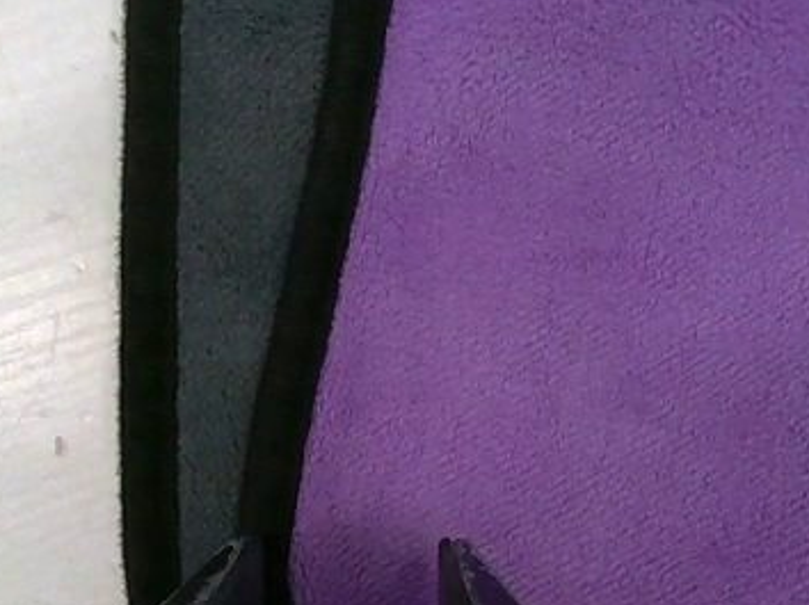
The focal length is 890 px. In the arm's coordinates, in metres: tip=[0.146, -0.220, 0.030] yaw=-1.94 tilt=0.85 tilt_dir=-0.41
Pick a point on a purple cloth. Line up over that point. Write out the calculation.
Purple cloth: pixel (657, 329)
Spot straight below the gripper: (350, 537)
Error right in the image ≈ 0.059 m
Error up in the image ≈ 0.040 m
Image right, in the arm's axes = (cos(yaw), sin(yaw)) = (cos(-1.94), sin(-1.94)) = (-0.361, -0.933)
Image up, in the arm's axes = (-sin(yaw), cos(yaw)) = (0.933, -0.361)
Move = error right * image right + error up * image up = 0.059 * (-0.361, -0.933) + 0.040 * (0.933, -0.361) = (0.016, -0.069) m
Goal = tip + move = (0.146, -0.220) + (0.016, -0.069) = (0.162, -0.289) m
Distance to move = sqrt(0.016^2 + (-0.069)^2) = 0.071 m
Lined up before the move (within 0.02 m)? 0.071 >= 0.02, so no
